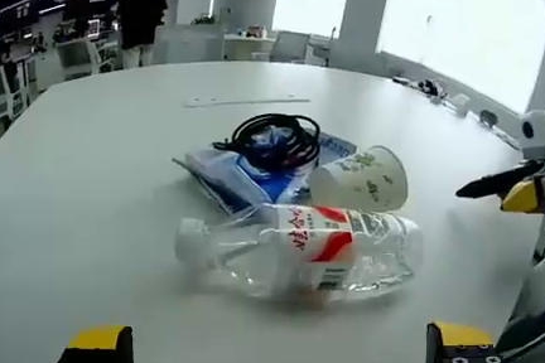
For a person standing where the camera is and facing the same way, which hand, right or left, is nearer to the paper cup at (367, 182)?
(a) right (b) left
=> a
If the camera moved only as far as the paper cup is away, would it still fall short of the bottle at (289, 251)?
(a) yes (b) no
=> b
Suppose a laser rangefinder on the camera measures both. Which reflection returns sooner, the bottle at (289, 251) or the paper cup?
(a) the paper cup (b) the bottle
=> b
